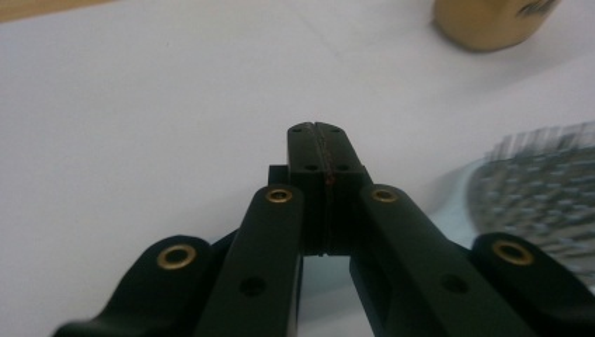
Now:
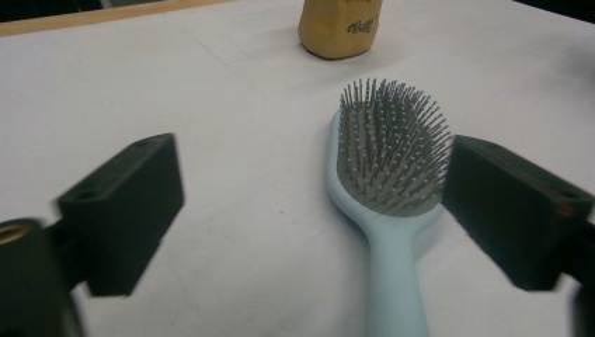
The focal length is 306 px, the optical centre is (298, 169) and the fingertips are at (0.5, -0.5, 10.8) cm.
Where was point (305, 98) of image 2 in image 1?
[448, 116]
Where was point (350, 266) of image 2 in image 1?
out of view
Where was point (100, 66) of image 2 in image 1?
[189, 52]
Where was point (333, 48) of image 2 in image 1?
[488, 37]
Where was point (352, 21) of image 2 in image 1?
[530, 1]
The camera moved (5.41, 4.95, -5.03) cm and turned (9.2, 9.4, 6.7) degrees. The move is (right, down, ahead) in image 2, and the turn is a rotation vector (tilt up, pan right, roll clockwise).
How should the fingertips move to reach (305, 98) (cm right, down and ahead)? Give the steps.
In image 1: (448, 116)
Lens distortion: small
Corrected for the turn = (448, 116) rotated by (-9.2, -9.4, -6.7) degrees = (384, 154)
Parallax in x = 384 - 305 = 79 px
Pixels from centre = 384 - 298 = 86 px
Depth = (focal length * move right - pixels from centre * move ahead) / parallax = (306 * 5.41 - 86 * (-5.03)) / 79 = (1655.46 - (-432.58)) / 79 = 2088.04 / 79 = 26.4 cm
Right of the camera = (x - centre x) * depth / focal length = (305 - 298) * 26.4 / 306 = 0.6 cm
Down from the camera = (y - centre y) * depth / focal length = (98 - 169) * 26.4 / 306 = -6.1 cm
From the fingertips = (right, down, depth) - fingertips = (0.6, -6.1, 26.4) - (0.5, -0.5, 10.8) = (0.1, -5.6, 15.6) cm
Would closing now pinch that exact spot? no
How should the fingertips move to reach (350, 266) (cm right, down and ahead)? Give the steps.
In image 1: out of view, so can't triangulate
Estimated depth ~ 15.7 cm
Right of the camera = (x - centre x) * depth / focal length = (350 - 298) * 15.7 / 306 = 2.7 cm
Down from the camera = (y - centre y) * depth / focal length = (266 - 169) * 15.7 / 306 = 5.0 cm
From the fingertips = (right, down, depth) - fingertips = (2.7, 5.0, 15.7) - (0.5, -0.5, 10.8) = (2.2, 5.5, 4.9) cm
Would closing now pinch that exact spot? no
